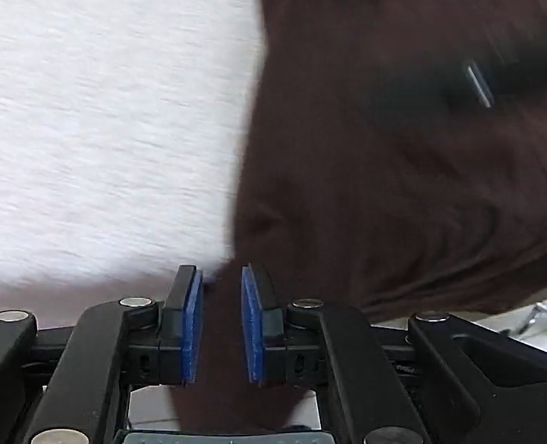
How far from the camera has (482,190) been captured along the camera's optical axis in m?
0.28

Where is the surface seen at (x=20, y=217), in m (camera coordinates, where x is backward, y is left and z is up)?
(-0.197, 0.094, 0.000)

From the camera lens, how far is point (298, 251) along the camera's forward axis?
22.6cm

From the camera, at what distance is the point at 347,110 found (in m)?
0.25

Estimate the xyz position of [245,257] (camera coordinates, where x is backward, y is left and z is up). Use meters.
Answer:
(-0.221, 0.011, -0.014)

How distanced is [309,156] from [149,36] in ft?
0.29

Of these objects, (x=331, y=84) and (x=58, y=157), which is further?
(x=331, y=84)

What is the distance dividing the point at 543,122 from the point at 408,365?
0.27 metres

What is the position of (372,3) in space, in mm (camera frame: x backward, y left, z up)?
(-278, -53, 112)

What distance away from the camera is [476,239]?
0.28m

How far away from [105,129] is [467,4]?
232 mm

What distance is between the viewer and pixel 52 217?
202 millimetres

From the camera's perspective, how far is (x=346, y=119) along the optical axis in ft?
0.82

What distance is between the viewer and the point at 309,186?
235mm

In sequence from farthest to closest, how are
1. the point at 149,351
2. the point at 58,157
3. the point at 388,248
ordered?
the point at 388,248
the point at 58,157
the point at 149,351

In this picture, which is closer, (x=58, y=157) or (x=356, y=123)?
(x=58, y=157)

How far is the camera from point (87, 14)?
0.23m

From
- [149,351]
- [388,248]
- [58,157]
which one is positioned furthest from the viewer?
[388,248]

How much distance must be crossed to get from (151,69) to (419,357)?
0.601 feet

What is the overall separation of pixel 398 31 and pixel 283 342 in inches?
8.93

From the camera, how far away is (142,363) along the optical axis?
0.10 meters

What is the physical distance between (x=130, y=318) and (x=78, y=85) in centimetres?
15.0
